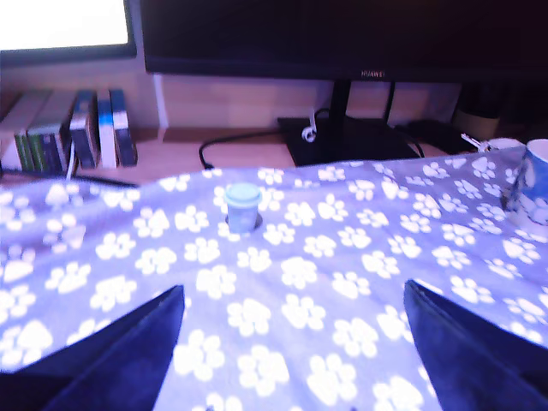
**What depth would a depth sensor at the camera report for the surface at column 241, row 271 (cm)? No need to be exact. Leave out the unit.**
32

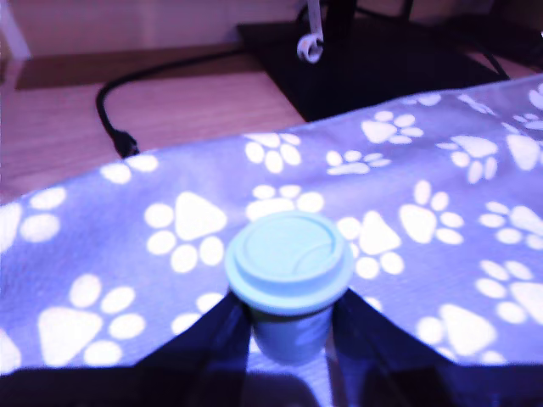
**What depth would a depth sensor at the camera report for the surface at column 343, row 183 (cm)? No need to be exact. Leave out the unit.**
17

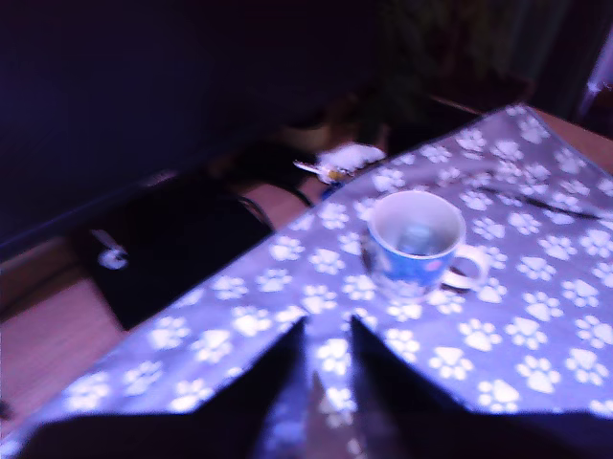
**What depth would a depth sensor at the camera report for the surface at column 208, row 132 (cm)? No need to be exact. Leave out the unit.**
38

